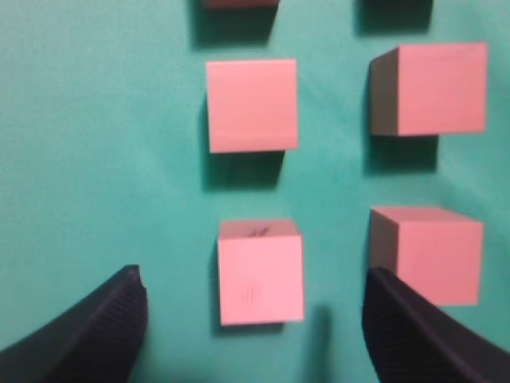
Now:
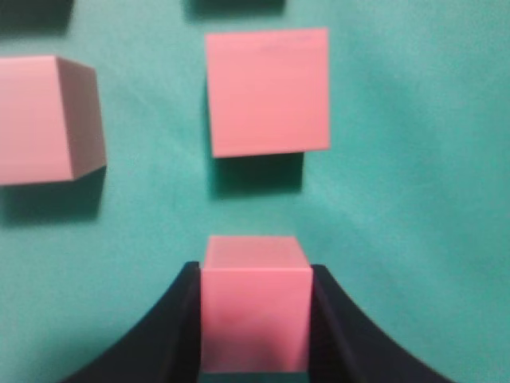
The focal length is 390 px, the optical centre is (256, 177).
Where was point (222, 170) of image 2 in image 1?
[376, 153]
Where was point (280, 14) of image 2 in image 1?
[426, 33]
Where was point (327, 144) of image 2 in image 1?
[481, 128]
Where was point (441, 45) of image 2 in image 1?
out of view
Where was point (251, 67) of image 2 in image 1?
[431, 68]
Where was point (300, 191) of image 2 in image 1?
[435, 172]
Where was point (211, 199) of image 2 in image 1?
[364, 175]
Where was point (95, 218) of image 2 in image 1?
[274, 187]
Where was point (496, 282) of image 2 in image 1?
out of view
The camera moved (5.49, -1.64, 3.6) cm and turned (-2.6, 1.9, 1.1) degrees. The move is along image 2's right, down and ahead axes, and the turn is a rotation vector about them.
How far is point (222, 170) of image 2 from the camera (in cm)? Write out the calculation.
Match in image 1: (376, 153)
Lens distortion: small
Corrected for the turn = (376, 153) rotated by (2.6, -1.9, -1.1) degrees = (362, 133)
Shift in x = 362 - 222 = 140 px
Pixels from centre = 362 - 256 = 106 px
Depth = (focal length * move right - pixels from centre * move ahead) / shift = (390 * 5.49 - 106 * 3.6) / 140 = (2141.1 - 381.6) / 140 = 1759.5 / 140 = 12.6 cm
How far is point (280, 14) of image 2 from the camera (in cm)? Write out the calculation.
Match in image 1: (426, 33)
Lens distortion: small
Corrected for the turn = (426, 33) rotated by (2.6, -1.9, -1.1) degrees = (411, 12)
Shift in x = 411 - 280 = 131 px
Pixels from centre = 411 - 256 = 155 px
Depth = (focal length * move right - pixels from centre * move ahead) / shift = (390 * 5.49 - 155 * 3.6) / 131 = (2141.1 - 558) / 131 = 1583.1 / 131 = 12.1 cm
